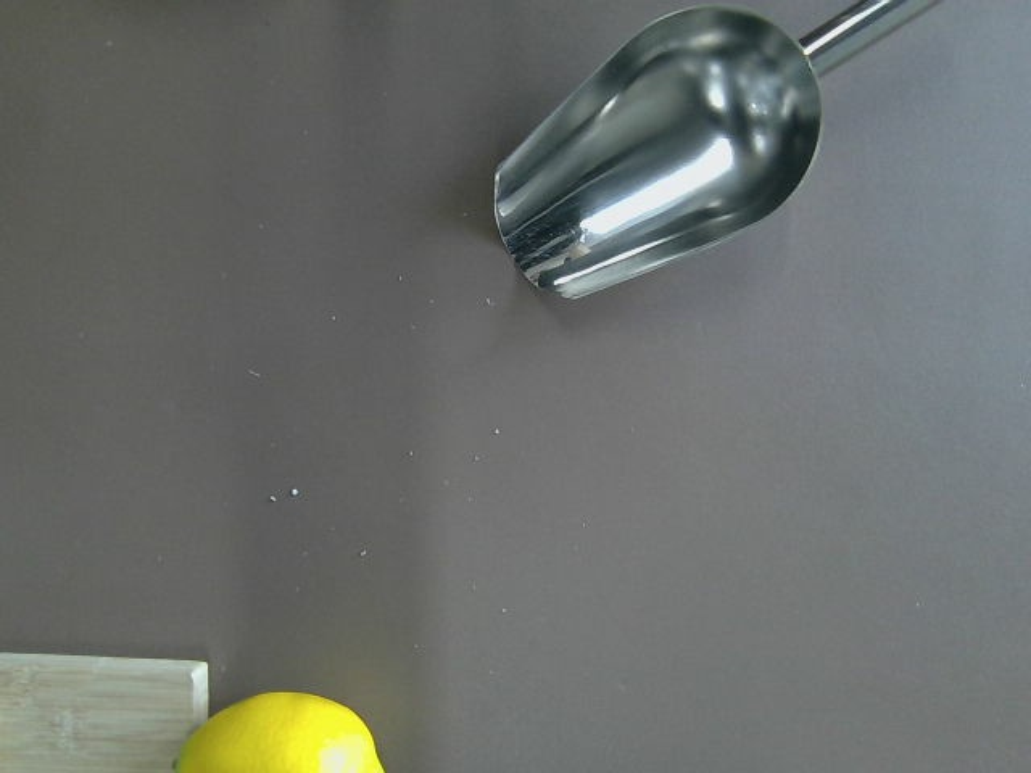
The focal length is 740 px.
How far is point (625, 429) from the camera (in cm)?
36.1
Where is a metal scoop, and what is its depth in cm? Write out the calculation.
Location: (662, 152)
Edge pixels: (636, 35), (786, 199)
Size in the image = sqrt((786 - 636)**2 + (199 - 35)**2) = 222 px
Physical size ~ 9.5 cm
Distance from the camera = focal length * physical size / size in the image = 740 * 9.5 / 222 = 31.7 cm
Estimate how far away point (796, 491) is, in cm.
36.1
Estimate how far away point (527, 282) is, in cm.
36.1
